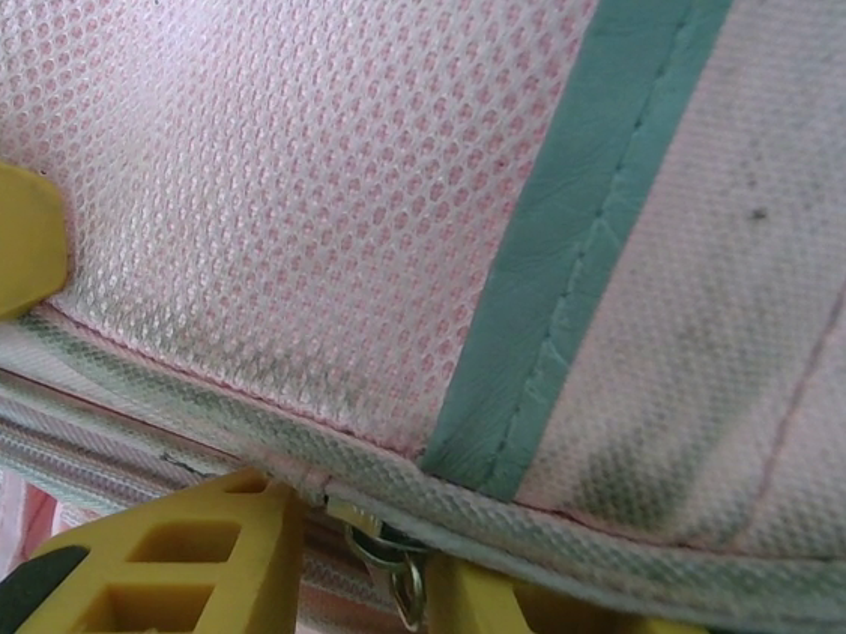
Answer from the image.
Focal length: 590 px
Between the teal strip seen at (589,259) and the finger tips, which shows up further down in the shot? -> The finger tips.
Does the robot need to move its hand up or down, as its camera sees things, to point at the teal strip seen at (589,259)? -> Up.
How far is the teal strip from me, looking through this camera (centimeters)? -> 6.1cm.
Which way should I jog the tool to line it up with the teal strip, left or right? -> Right.
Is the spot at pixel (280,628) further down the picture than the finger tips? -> Yes.
